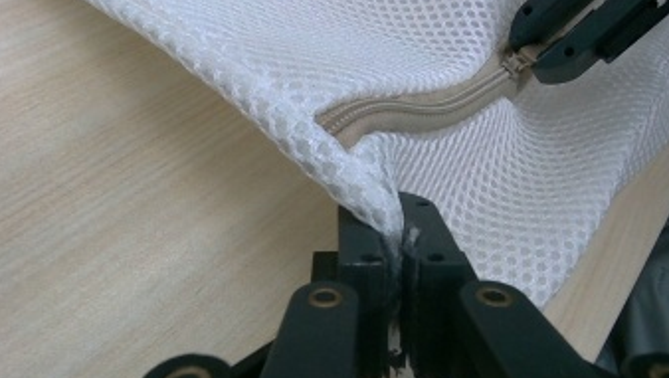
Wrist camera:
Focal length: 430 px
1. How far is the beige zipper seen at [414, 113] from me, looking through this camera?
~138 millimetres
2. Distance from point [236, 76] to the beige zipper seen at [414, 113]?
~64 millimetres
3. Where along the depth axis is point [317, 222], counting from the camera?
~138 millimetres
